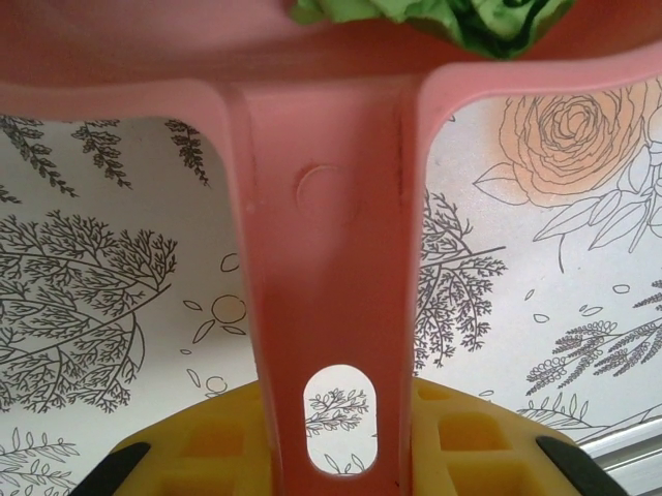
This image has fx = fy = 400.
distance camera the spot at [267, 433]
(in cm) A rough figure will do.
approx. 7 centimetres
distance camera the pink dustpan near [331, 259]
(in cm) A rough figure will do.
approx. 6 centimetres
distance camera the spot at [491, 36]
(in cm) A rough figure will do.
approx. 6 centimetres
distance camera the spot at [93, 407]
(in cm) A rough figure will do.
approx. 12 centimetres
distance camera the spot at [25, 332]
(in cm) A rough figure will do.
approx. 10 centimetres
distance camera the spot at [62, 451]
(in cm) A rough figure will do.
approx. 12 centimetres
